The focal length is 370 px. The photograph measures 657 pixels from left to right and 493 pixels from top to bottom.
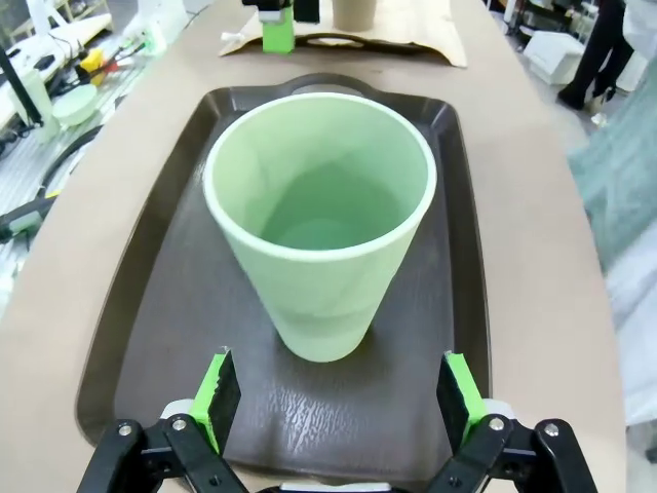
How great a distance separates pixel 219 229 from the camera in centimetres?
31.7

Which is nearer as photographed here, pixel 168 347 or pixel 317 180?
pixel 317 180

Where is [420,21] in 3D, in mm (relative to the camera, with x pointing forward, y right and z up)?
(526, 153, 400)

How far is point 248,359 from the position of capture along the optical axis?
257mm

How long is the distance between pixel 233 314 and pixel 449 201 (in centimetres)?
21.5

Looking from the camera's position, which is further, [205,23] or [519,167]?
[205,23]

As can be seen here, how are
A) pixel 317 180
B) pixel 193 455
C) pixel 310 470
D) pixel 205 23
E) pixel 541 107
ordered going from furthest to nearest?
pixel 205 23, pixel 541 107, pixel 310 470, pixel 317 180, pixel 193 455

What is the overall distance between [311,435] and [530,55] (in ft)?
8.843

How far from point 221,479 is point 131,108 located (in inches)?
19.91

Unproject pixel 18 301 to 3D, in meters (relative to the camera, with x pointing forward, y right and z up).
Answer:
(0.283, -0.318, -0.044)

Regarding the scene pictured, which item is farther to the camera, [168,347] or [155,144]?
[155,144]

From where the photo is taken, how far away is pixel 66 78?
2.287ft

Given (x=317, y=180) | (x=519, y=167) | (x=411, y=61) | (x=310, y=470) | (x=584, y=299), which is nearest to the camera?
(x=317, y=180)

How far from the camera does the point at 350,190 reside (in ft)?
0.649

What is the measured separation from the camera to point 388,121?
15.2 centimetres

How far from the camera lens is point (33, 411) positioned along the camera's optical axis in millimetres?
230

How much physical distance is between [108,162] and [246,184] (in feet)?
1.037

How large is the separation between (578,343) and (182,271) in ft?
1.130

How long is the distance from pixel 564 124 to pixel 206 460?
2.382m

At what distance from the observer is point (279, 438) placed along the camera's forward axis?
228mm

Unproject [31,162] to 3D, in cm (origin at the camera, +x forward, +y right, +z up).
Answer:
(60.3, -64.9, 20.7)

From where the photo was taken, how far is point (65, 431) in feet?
0.735

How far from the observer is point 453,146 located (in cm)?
35.1
